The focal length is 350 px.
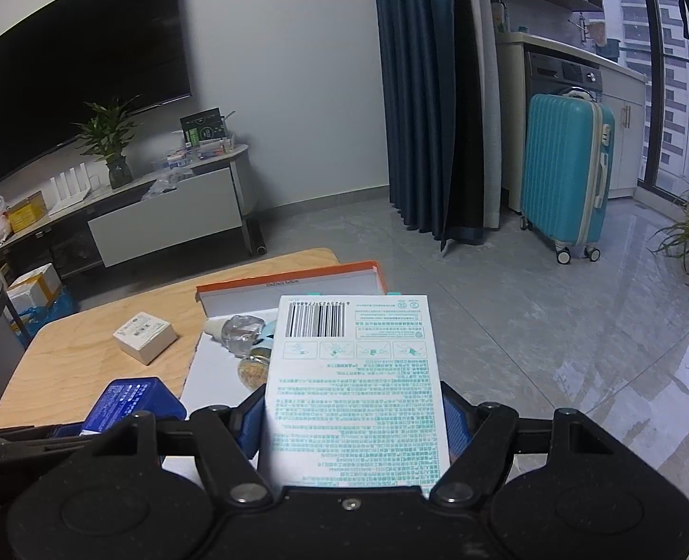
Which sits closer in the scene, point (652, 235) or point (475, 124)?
point (475, 124)

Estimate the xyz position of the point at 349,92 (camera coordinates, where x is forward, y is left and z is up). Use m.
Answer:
(1.569, -0.017, 0.924)

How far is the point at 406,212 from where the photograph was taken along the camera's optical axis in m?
1.527

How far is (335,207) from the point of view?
6.131ft

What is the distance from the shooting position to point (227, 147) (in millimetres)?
1334

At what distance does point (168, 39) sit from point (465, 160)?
1379 millimetres

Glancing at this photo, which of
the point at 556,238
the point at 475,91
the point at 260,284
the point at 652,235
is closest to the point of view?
the point at 260,284

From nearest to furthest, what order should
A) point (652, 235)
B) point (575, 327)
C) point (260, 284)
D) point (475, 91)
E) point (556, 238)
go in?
1. point (260, 284)
2. point (575, 327)
3. point (475, 91)
4. point (556, 238)
5. point (652, 235)

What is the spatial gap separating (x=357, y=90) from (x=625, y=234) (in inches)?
60.47

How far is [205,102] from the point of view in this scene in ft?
4.691

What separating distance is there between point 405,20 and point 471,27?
271 millimetres

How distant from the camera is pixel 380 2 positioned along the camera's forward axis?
123.3 centimetres

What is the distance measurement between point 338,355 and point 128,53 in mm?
1742

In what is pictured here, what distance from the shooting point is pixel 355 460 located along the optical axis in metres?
0.104

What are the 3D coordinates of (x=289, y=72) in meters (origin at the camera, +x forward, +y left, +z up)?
(1.461, 0.262, 0.985)

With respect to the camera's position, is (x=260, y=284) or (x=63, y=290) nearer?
(x=260, y=284)

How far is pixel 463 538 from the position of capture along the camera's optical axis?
0.041m

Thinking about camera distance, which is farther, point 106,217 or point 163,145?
point 163,145

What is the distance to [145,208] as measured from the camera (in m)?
1.148

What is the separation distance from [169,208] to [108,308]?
2.553 feet

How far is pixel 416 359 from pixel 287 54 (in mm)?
1709

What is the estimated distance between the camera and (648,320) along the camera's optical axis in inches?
33.94

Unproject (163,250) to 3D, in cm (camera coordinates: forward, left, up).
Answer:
(168.2, 94.7, 16.7)
